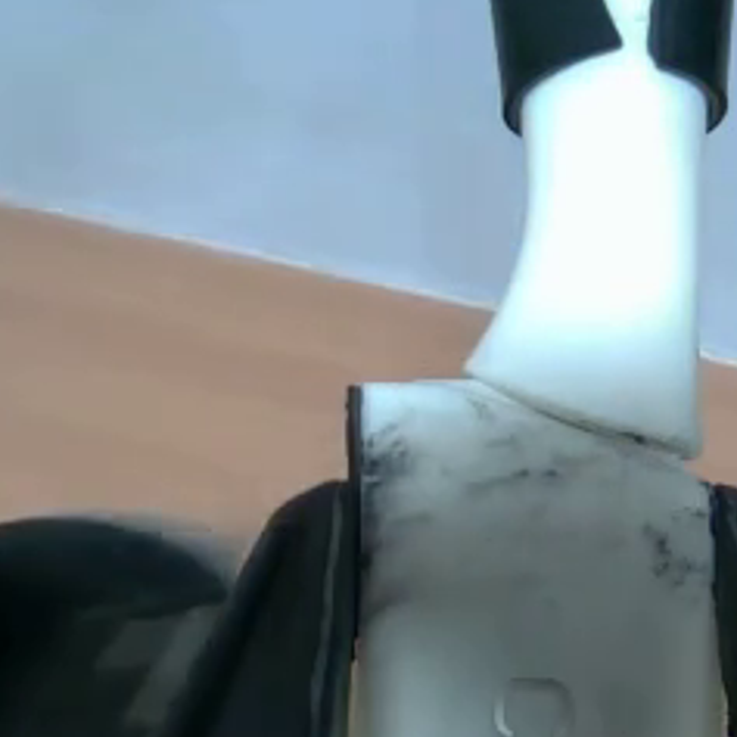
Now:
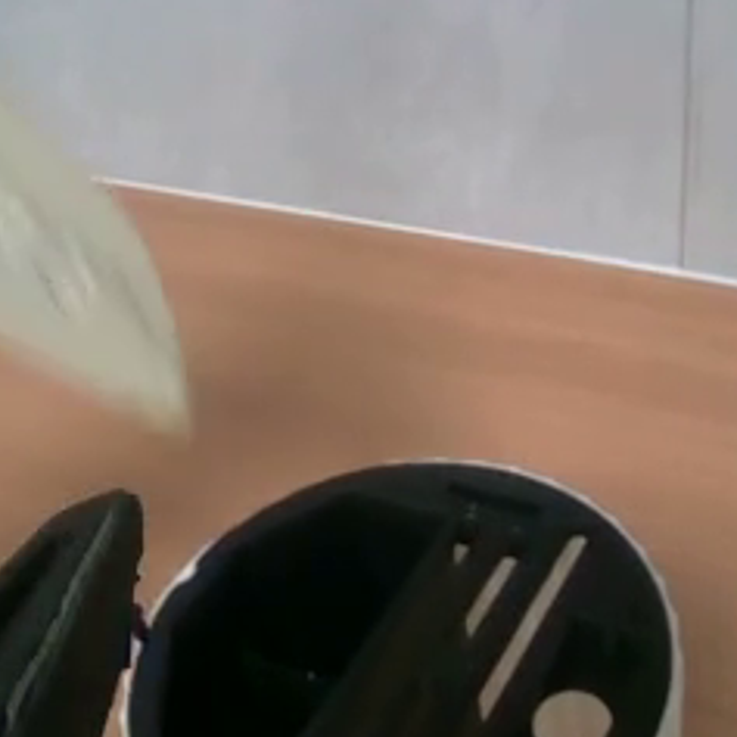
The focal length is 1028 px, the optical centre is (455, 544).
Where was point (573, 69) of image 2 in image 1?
[350, 91]
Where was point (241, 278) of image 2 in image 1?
[3, 281]
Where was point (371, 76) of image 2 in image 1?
[144, 78]
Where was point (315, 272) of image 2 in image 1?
[85, 279]
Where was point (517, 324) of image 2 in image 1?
[294, 347]
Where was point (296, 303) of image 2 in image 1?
[63, 311]
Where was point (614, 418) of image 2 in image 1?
hidden
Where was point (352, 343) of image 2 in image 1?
[120, 358]
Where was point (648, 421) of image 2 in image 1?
hidden
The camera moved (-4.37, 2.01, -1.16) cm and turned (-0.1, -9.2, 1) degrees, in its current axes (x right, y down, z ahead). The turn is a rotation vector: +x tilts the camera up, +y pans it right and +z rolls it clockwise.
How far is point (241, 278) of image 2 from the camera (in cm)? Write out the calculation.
In image 1: (3, 281)
Lens distortion: small
Corrected for the turn = (3, 281) rotated by (0.1, 9.2, -1) degrees = (184, 300)
Shift in x = 184 - 241 = -57 px
Pixels from centre = 184 - 455 = -271 px
Depth = (focal length × move right - pixels from centre × move ahead) / shift = (1028 × (-4.37) - (-271) × (-1.16)) / (-57) = (-4492.36 - 314.36) / (-57) = -4806.72 / (-57) = 84.3 cm
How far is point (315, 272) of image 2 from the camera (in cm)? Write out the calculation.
In image 1: (85, 279)
Lens distortion: small
Corrected for the turn = (85, 279) rotated by (0.1, 9.2, -1) degrees = (258, 293)
Shift in x = 258 - 315 = -57 px
Pixels from centre = 258 - 455 = -197 px
Depth = (focal length × move right - pixels from centre × move ahead) / shift = (1028 × (-4.37) - (-197) × (-1.16)) / (-57) = (-4492.36 - 228.52) / (-57) = -4720.88 / (-57) = 82.8 cm
